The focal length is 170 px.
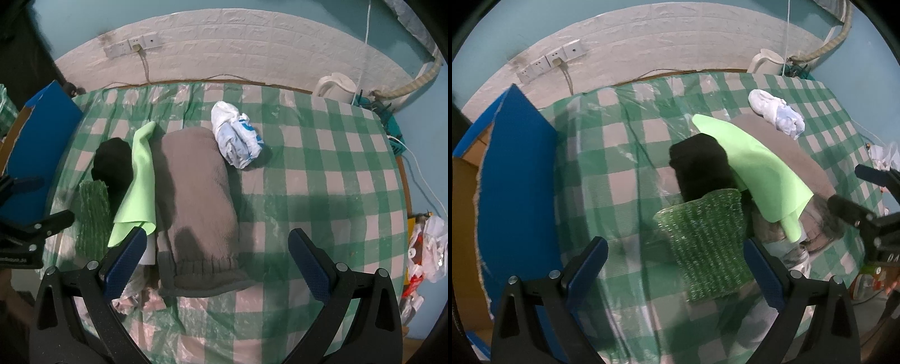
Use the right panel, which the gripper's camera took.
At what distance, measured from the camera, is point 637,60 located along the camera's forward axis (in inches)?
23.36

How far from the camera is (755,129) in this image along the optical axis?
0.197 meters

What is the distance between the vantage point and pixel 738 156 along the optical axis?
0.164 metres

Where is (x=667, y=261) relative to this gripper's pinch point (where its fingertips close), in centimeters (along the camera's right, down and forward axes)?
(-0.7, 3.7, 2.8)

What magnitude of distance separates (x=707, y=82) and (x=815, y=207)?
22.6cm

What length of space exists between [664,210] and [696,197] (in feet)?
0.101

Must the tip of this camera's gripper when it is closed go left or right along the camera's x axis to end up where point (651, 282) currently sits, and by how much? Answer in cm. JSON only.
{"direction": "left", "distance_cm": 2.2}

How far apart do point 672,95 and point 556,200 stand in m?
0.206

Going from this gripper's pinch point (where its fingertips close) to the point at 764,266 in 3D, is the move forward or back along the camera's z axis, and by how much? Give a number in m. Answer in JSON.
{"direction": "back", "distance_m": 0.054}

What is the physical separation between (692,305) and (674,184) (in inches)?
5.16

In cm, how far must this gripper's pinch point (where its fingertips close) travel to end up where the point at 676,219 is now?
1.9

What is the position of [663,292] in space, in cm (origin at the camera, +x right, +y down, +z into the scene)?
(-1.1, 10.2, 14.6)

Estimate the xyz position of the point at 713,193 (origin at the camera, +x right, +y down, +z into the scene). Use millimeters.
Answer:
(33, 4, 144)

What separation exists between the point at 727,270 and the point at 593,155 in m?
0.190

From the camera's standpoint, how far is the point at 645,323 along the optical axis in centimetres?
12.8

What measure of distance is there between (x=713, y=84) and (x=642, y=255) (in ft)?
0.826

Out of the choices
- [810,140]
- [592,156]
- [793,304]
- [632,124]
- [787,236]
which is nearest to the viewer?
[793,304]

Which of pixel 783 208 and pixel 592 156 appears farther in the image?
pixel 592 156

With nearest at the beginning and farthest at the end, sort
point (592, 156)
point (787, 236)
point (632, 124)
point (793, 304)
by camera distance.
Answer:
point (793, 304) → point (787, 236) → point (592, 156) → point (632, 124)

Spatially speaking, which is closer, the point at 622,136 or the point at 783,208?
the point at 783,208

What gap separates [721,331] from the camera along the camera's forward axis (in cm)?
13.1

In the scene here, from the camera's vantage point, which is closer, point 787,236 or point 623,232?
point 787,236

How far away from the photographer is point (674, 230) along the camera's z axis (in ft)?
0.495

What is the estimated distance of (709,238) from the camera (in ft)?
0.484

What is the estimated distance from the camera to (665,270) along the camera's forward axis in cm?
15.5

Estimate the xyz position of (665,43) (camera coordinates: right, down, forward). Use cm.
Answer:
(-3.8, -61.8, 53.7)

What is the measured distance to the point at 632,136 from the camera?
0.646 ft
